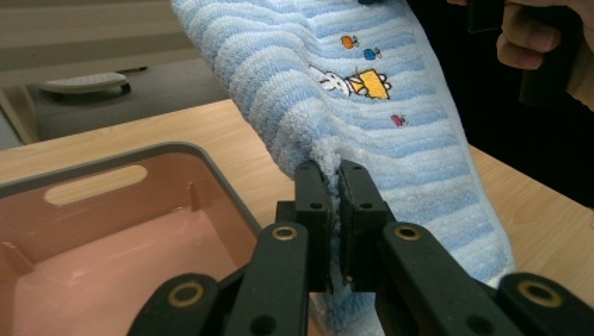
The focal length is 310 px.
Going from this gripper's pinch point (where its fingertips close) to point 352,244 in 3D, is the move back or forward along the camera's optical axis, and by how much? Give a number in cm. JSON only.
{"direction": "back", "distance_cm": 3.2}

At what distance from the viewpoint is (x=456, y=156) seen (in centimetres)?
18.0

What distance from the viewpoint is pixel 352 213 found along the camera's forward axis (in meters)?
0.080

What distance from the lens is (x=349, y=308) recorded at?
0.317 feet

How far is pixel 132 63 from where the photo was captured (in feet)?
4.256

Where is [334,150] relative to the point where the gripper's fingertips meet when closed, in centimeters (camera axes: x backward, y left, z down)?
(-0.7, -0.5, -1.4)

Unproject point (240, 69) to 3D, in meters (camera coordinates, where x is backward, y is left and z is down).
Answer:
(-0.137, 0.026, -0.045)

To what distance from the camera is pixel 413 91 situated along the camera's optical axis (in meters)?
0.188

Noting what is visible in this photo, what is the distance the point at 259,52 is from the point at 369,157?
0.247 feet

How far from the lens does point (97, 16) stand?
113.0cm

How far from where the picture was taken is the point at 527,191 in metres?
0.427

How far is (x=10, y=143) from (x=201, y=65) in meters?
1.243

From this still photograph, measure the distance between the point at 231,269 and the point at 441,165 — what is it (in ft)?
0.700

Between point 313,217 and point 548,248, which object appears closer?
point 313,217

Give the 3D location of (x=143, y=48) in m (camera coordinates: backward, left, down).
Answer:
(-1.285, 0.654, -0.510)

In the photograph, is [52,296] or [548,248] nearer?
[52,296]

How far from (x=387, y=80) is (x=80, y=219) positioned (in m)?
0.301

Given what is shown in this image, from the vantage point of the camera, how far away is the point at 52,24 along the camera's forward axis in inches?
42.07

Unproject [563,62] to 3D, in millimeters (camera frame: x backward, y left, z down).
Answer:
(-188, -165, -66)

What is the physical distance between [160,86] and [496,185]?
1.873 meters

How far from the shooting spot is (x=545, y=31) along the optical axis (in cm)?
17.8

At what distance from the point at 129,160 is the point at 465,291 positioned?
30.4cm

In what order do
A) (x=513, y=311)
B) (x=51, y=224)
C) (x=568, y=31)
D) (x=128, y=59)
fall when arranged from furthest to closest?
(x=128, y=59)
(x=51, y=224)
(x=568, y=31)
(x=513, y=311)

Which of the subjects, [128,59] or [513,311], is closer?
[513,311]

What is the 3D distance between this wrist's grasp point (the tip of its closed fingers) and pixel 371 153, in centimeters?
6.0

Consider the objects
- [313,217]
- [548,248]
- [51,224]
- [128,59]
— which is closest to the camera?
[313,217]

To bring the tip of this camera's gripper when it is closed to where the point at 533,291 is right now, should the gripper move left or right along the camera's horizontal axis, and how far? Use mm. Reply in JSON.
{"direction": "right", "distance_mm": 33}
